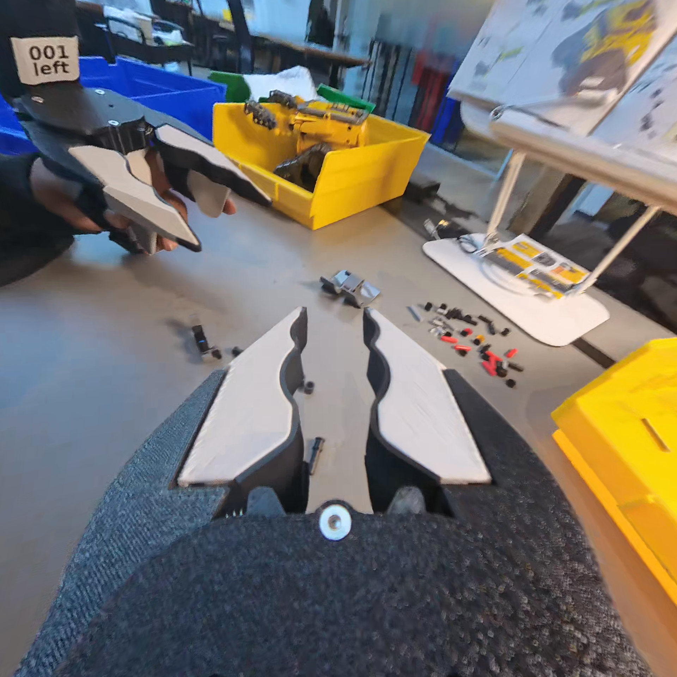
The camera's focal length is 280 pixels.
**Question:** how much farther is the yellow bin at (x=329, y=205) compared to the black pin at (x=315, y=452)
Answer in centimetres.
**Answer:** 20.6

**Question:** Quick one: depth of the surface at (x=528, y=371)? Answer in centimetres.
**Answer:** 28.3

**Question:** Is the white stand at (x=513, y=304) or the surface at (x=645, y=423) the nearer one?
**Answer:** surface at (x=645, y=423)

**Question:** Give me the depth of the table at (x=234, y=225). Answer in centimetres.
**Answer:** 38.4

